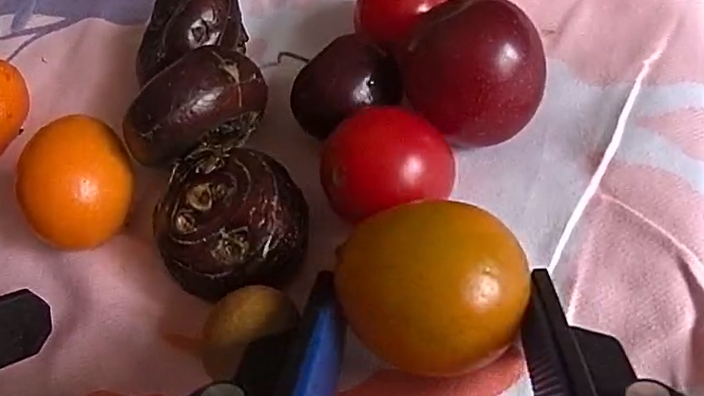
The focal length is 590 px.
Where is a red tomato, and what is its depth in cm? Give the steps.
Pixel: (386, 163)
Edges: (321, 177), (446, 142)
Span in pixels = sqrt((446 - 321)^2 + (177 - 142)^2) = 130 px
Physical span ≈ 3.0 cm
Distance from the camera = focal length * physical span / span in pixels = 590 * 3.0 / 130 = 13.6 cm
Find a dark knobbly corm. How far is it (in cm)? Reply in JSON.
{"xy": [232, 223], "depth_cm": 12.6}
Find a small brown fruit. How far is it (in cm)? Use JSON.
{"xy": [248, 315], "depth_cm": 11.3}
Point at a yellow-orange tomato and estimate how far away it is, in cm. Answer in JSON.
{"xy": [433, 287], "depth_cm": 10.1}
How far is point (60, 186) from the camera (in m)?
0.13
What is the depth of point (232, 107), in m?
0.14
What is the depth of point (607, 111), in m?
0.16
